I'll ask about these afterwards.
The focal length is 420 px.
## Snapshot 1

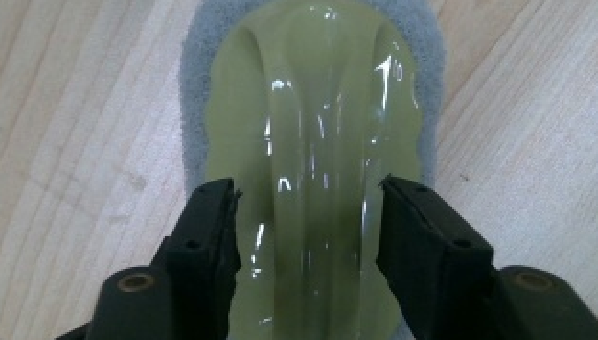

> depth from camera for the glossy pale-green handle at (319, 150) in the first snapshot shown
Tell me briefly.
0.097 m.
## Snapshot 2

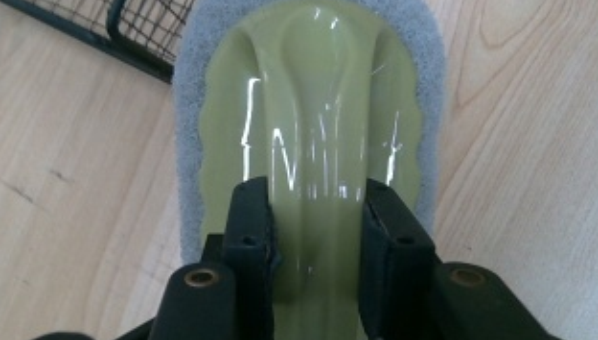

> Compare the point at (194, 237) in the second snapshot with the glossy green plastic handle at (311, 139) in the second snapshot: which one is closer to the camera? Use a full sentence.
The glossy green plastic handle at (311, 139) in the second snapshot is nearer.
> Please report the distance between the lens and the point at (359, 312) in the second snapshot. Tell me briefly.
Depth: 0.091 m.
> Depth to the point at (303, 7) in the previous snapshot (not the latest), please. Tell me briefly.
Approximately 0.096 m.
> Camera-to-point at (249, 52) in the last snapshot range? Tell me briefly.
Maybe 0.097 m.
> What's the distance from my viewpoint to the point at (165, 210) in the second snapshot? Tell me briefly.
Close to 0.208 m.
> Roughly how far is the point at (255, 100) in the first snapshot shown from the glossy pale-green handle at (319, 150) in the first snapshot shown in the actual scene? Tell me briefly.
approx 0.020 m
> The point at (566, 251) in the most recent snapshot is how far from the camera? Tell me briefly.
It's about 0.183 m away.
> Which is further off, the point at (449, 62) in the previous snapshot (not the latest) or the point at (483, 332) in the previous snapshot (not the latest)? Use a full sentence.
The point at (449, 62) in the previous snapshot (not the latest) is further away.
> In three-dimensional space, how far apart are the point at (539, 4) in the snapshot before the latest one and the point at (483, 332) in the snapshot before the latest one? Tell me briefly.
Around 0.117 m, point to point.
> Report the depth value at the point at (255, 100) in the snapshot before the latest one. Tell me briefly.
I'd estimate 0.101 m.
